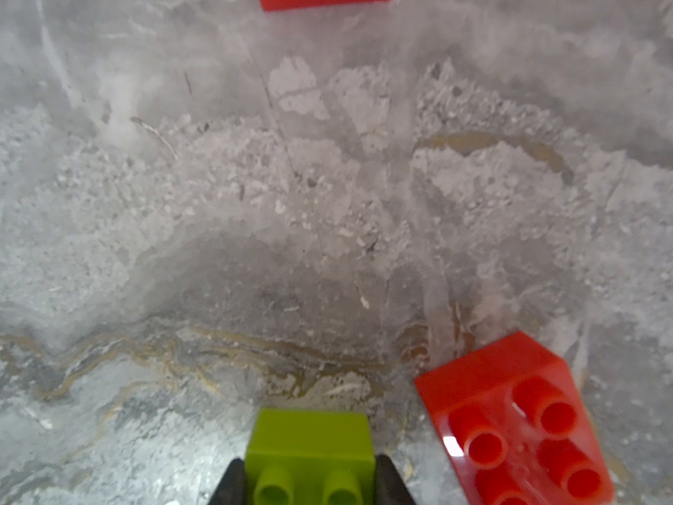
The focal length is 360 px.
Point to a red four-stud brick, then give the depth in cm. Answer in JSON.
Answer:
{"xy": [518, 438], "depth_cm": 8.6}

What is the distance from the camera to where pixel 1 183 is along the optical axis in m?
0.096

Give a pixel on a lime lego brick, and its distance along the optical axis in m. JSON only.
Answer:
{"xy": [311, 491], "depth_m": 0.081}

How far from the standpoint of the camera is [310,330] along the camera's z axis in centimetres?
10.2

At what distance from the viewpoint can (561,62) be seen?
95 mm

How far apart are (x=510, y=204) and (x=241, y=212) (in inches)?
2.84

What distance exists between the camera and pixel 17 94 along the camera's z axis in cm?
9.4

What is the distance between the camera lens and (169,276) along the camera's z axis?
0.099 m

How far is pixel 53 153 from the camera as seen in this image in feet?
0.313

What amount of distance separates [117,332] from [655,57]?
157 millimetres

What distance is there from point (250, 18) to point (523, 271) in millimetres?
94

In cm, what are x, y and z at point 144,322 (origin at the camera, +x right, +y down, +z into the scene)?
(-5.7, 1.9, 10.1)

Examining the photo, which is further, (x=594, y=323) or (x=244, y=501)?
(x=594, y=323)

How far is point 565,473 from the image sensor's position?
8.1 centimetres

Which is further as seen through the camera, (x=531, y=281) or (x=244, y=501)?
(x=531, y=281)

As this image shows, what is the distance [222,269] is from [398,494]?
68 mm

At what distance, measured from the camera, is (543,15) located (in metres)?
0.094

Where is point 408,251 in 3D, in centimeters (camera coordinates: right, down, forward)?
(1.9, 0.0, 10.0)
